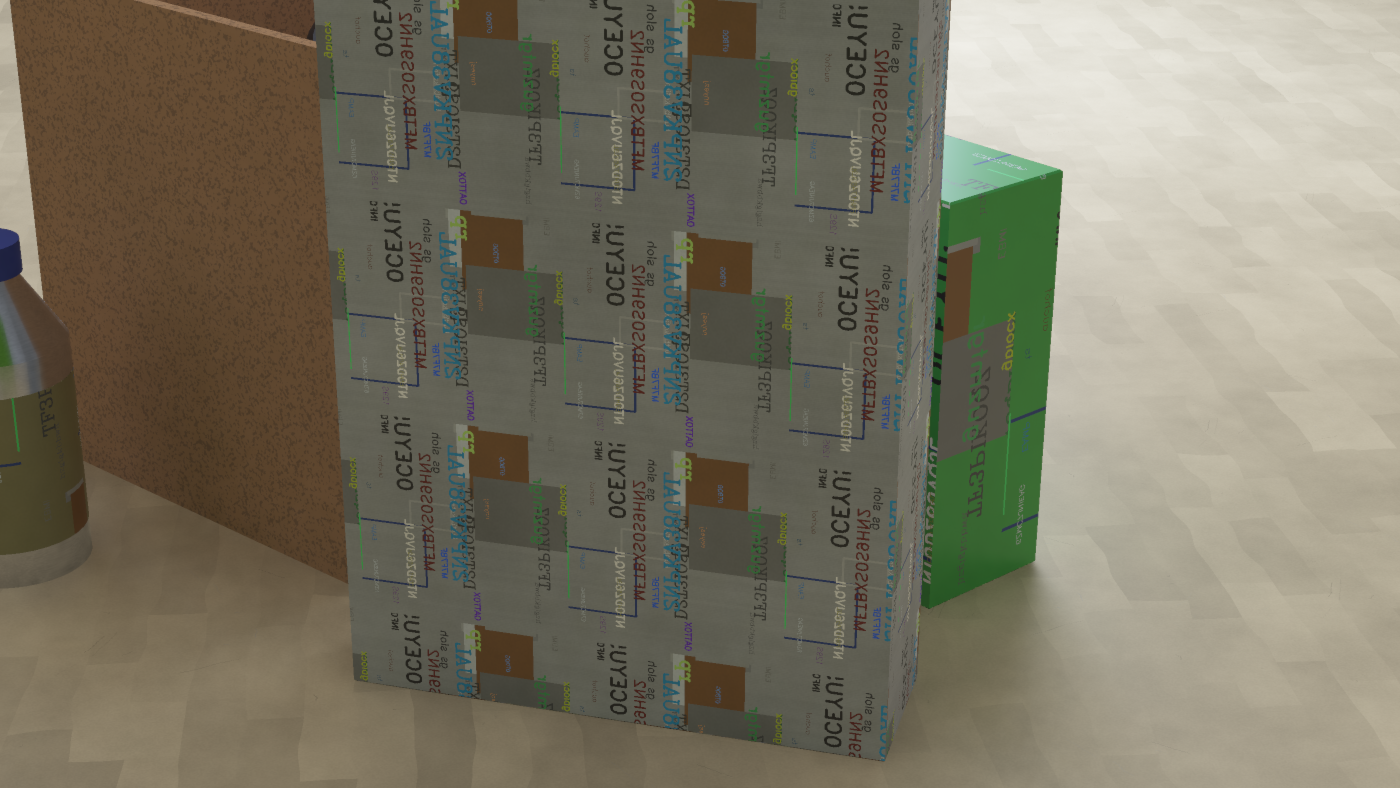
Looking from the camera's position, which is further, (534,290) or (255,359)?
(255,359)

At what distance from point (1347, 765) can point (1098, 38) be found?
3.306 feet

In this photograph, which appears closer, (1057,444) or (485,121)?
(485,121)

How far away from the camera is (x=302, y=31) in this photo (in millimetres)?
1083

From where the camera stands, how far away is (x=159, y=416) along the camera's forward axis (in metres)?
0.985

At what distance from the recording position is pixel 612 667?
82.7 centimetres

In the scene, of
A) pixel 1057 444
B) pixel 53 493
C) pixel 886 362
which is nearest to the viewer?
pixel 886 362

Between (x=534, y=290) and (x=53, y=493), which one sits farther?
(x=53, y=493)

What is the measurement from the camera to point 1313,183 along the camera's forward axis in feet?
4.651

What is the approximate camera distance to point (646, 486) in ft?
2.609

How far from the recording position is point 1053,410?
3.596ft

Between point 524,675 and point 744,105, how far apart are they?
0.765ft

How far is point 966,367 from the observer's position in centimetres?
88.3

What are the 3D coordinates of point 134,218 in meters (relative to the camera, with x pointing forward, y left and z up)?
(0.953, 0.232, 0.072)

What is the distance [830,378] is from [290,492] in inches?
10.92

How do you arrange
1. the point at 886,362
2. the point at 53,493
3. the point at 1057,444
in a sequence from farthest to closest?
the point at 1057,444 > the point at 53,493 > the point at 886,362

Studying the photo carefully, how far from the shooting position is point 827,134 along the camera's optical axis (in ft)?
2.392

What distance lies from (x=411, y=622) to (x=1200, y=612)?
310mm

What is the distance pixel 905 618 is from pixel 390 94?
25.6 centimetres

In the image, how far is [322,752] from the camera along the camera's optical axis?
0.815 m

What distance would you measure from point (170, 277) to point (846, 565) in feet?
1.081

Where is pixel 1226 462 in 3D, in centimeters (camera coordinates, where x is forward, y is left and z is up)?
(104.4, -23.7, -3.1)

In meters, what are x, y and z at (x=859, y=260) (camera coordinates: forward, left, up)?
(0.742, -0.051, 0.043)
